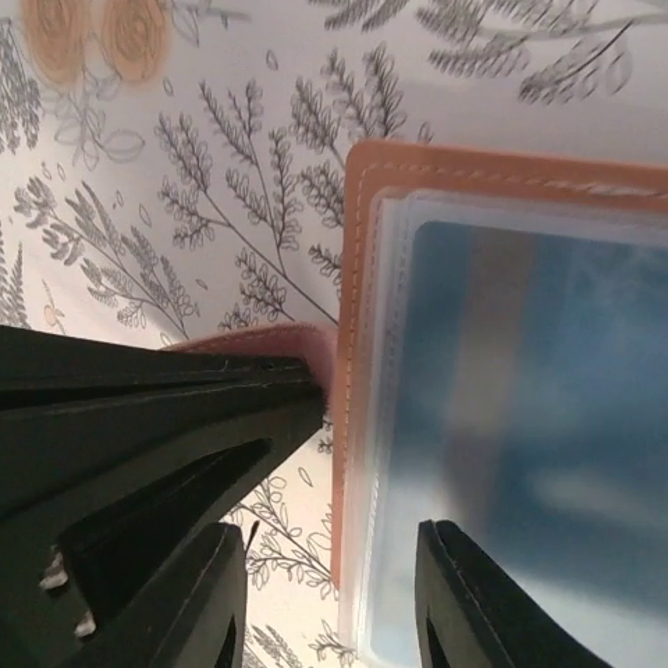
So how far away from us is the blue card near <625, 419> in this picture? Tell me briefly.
Close to 9.6 cm.
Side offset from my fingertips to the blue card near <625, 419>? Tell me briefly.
Should be 4.6 cm right.
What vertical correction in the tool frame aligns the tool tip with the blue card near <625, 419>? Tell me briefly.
Nudge it 1.9 cm up.
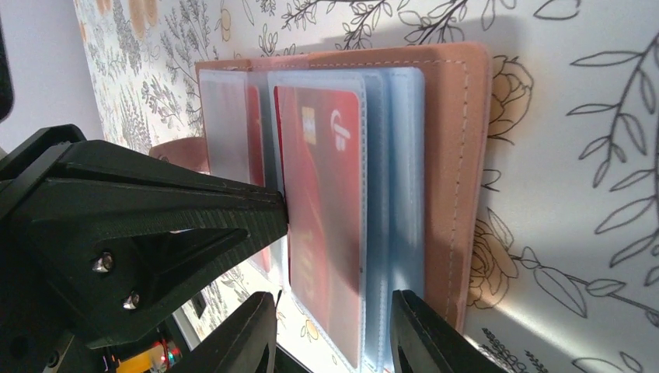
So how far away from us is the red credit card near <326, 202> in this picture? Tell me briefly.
Close to 10.2 cm.
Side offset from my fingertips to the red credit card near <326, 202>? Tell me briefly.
Should be 0.4 cm left.
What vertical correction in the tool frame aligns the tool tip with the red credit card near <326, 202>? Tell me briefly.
Nudge it 2.4 cm up.
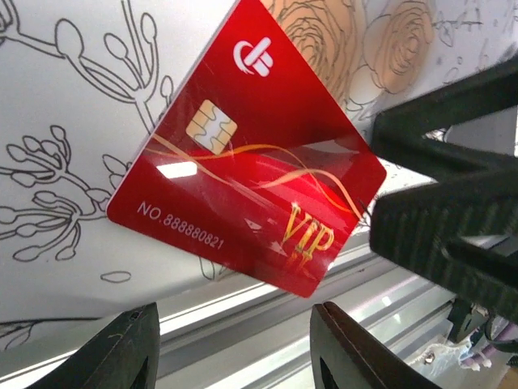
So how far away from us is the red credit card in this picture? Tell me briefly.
Close to 8.6 cm.
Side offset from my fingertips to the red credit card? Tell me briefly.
Should be 0.3 cm right.
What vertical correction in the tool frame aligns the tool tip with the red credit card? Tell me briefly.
Nudge it 4.2 cm up.
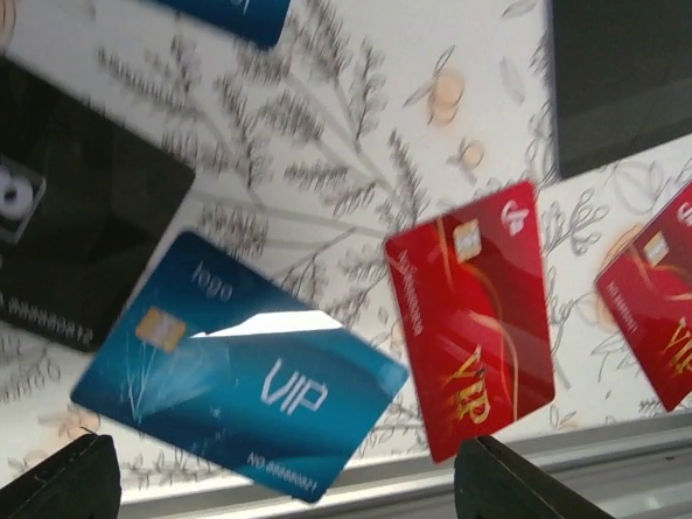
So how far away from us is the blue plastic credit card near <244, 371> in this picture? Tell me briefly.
Close to 14.0 cm.
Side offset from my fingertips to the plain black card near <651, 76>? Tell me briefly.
Should be 11.4 cm right.
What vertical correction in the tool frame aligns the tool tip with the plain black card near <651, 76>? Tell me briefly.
Nudge it 6.3 cm up.
